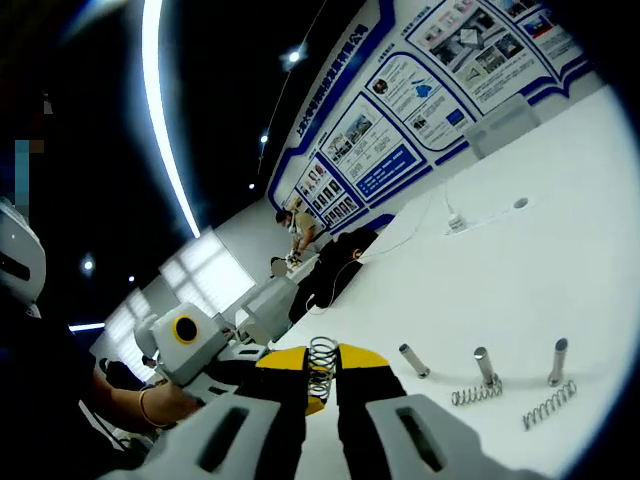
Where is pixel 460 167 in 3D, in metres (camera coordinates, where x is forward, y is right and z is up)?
(1.728, 1.414, 0.824)

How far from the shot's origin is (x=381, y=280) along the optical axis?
0.55 metres

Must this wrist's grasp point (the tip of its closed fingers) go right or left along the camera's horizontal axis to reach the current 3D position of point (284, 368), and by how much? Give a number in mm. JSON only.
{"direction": "left", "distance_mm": 20}

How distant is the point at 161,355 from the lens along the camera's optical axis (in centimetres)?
12.4

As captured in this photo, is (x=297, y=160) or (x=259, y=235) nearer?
(x=297, y=160)

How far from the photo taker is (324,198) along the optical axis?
3.59 meters

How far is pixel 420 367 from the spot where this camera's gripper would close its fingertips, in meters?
0.15

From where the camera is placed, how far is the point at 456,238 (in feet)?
1.36

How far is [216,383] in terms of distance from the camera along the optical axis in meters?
0.13

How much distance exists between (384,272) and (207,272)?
4405mm

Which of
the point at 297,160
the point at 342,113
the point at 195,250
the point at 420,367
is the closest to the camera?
the point at 420,367

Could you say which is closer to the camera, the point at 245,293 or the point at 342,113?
the point at 342,113

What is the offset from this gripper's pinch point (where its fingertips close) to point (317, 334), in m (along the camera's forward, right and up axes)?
(0.403, -0.021, -0.172)

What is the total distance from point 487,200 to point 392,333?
0.42 meters

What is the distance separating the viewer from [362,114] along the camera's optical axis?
2070mm

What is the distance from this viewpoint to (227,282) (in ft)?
13.60

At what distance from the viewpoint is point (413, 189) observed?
233.3cm

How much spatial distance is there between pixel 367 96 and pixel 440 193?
69.83 inches

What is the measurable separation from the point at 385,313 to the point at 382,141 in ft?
7.58

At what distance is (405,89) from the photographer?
1539 millimetres

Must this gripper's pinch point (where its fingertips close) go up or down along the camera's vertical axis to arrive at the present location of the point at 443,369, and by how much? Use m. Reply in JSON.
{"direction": "down", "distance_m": 0.080}

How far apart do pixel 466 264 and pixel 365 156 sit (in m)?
2.49

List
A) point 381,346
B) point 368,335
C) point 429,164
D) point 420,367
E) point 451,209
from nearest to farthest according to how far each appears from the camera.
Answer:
point 420,367, point 381,346, point 368,335, point 451,209, point 429,164

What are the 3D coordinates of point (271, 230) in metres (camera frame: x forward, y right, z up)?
(4.909, -1.248, 0.397)

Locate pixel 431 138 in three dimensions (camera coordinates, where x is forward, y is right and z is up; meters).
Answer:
(1.748, 1.107, 1.117)

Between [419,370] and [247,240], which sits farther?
[247,240]

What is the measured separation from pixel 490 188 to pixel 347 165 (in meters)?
2.52
